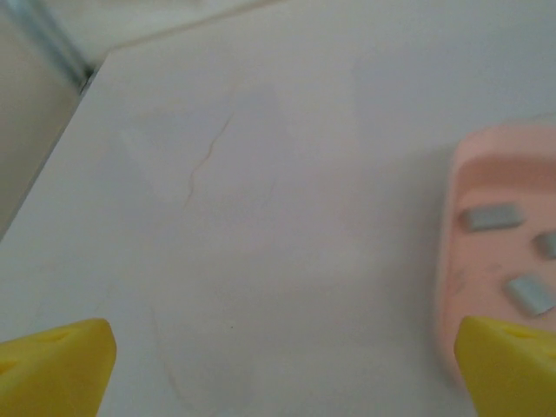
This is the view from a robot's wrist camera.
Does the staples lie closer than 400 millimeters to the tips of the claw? Yes
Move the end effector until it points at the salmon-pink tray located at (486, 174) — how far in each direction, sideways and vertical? Right by 119 millimeters, up by 5 millimeters
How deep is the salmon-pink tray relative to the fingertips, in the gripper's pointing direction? 117 millimeters
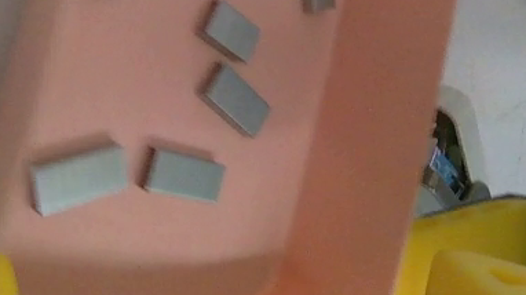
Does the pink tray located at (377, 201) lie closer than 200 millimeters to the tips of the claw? Yes
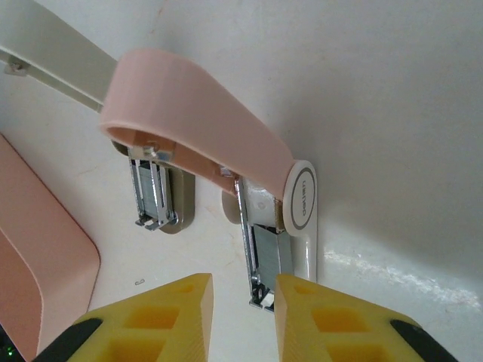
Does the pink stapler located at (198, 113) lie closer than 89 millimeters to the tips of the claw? Yes
